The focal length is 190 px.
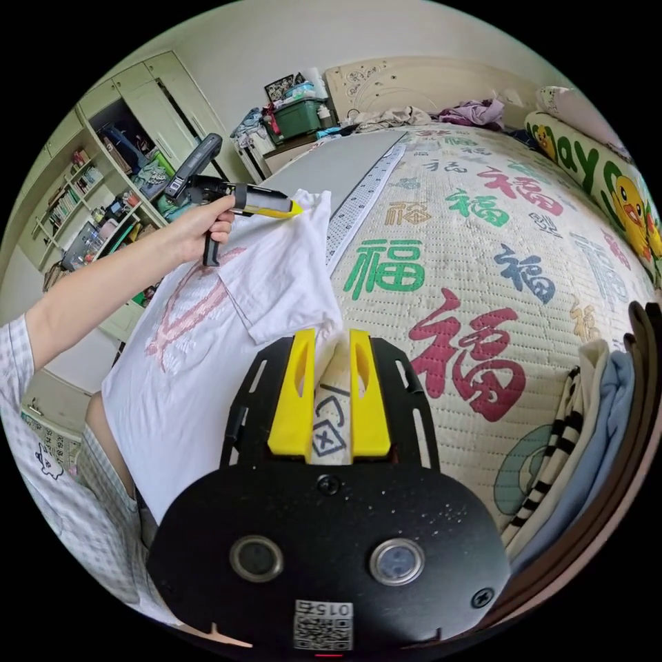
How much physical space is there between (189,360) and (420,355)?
30.9 cm

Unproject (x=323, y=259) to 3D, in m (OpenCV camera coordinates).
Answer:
(-0.013, -0.110, 0.262)

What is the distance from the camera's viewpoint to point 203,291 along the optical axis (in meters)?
0.324

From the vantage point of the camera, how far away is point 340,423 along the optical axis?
0.543 ft

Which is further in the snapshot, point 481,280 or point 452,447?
point 481,280

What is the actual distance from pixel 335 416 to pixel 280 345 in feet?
0.332

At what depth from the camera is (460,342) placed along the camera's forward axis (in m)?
0.160

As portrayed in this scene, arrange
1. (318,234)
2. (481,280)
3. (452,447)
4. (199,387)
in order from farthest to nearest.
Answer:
(318,234)
(199,387)
(481,280)
(452,447)

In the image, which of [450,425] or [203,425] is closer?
[450,425]

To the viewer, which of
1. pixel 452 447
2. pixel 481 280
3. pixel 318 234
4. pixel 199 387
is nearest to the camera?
pixel 452 447

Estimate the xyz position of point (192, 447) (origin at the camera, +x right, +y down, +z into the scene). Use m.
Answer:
(-0.178, 0.140, 0.186)

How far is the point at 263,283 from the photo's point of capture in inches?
10.76

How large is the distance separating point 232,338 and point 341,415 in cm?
17.5

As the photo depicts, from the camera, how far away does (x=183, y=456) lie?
0.183 m

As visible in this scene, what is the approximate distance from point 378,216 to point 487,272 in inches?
7.77

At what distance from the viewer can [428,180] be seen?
1.014 feet

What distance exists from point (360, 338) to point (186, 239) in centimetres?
28.7

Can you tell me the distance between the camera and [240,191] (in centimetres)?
23.3

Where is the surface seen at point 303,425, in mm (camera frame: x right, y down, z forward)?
(-11, 32, 66)

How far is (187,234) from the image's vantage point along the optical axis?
8.27 inches

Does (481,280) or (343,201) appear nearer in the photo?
(481,280)

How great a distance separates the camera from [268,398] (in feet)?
0.245

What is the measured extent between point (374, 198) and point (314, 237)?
0.512 feet
